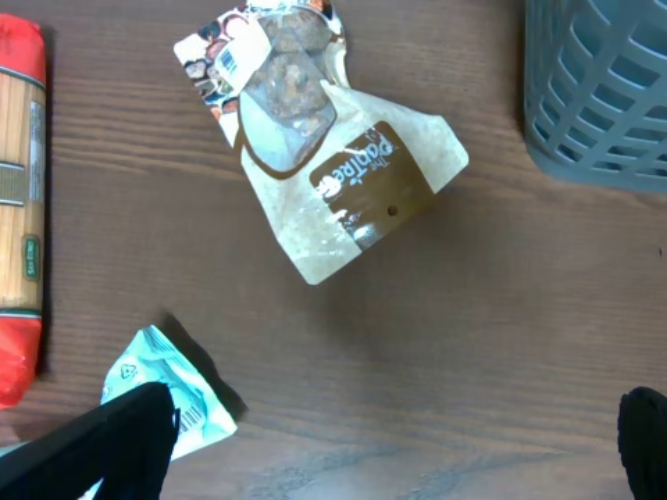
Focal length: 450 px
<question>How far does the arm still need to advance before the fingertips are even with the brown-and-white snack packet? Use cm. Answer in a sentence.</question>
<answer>Measured along the approach axis, the fingertips are short of the brown-and-white snack packet by 23.7 centimeters.</answer>
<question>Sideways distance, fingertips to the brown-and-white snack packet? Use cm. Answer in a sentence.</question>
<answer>For the fingers to line up with the brown-and-white snack packet, the hand should shift 3.3 centimeters left.</answer>
